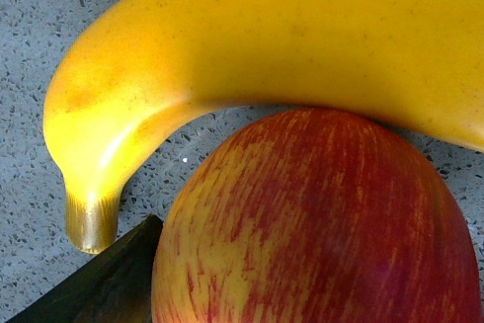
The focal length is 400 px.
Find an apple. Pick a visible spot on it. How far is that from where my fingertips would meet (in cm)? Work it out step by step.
Where the fingertips would meet: pixel (319, 230), depth ~ 10.2 cm
Apple: pixel (315, 254), depth ~ 6.4 cm
Forward = object depth - fingertip depth = 6.4 - 10.2 = -3.8 cm
Right of the fingertips ~ -0.4 cm
Down from the fingertips ~ -0.4 cm
Distance = sqrt(forward**2 + right**2 + down**2) = sqrt((-3.8)**2 + (-0.4)**2 + (-0.4)**2) = 3.8 cm
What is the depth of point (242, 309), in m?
0.064
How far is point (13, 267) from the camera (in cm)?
19.1
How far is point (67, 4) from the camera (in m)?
0.157
